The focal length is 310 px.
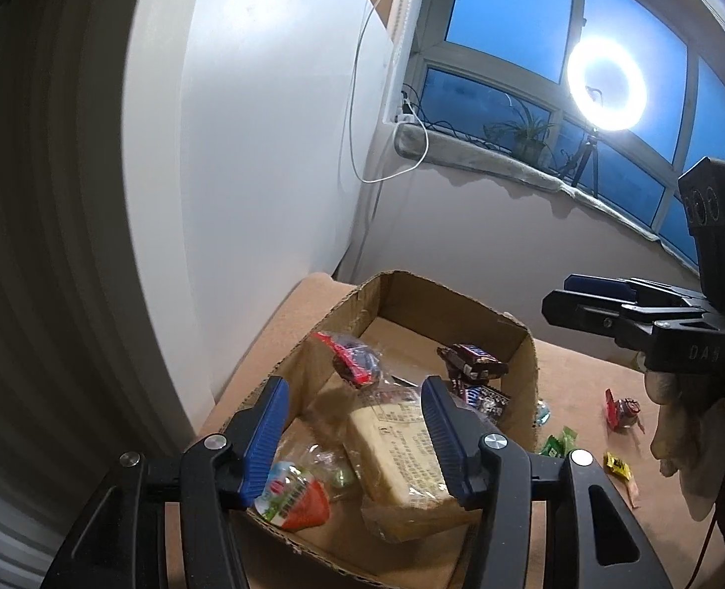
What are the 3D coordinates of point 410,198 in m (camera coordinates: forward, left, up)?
(0.713, -0.117, 0.232)

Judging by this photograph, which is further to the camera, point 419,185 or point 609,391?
point 419,185

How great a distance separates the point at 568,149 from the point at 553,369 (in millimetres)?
1349

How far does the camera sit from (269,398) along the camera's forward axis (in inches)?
3.86

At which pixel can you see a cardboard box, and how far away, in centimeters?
(505, 329), 28.4 centimeters

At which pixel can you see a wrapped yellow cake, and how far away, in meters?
(400, 450), 0.141 meters

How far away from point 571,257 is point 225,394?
84.0cm

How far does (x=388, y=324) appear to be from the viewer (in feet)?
1.07

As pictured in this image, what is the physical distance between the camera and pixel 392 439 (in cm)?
15.0

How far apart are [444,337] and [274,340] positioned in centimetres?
17.7

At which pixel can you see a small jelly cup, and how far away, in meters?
(294,495), 0.148 meters

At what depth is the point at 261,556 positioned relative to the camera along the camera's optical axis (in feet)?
0.41

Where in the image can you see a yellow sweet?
(617,465)

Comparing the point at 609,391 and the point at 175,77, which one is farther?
the point at 609,391

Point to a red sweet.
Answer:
(619, 411)

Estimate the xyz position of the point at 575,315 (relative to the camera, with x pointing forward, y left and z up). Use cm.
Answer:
(12.7, -10.7, -1.0)

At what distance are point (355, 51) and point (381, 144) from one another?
341 mm

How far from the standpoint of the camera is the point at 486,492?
60mm

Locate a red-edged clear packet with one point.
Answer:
(354, 359)

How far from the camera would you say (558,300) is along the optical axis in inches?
5.31

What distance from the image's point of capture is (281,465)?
0.16m

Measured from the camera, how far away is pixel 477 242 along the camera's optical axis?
0.73m

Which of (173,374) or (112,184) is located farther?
(173,374)
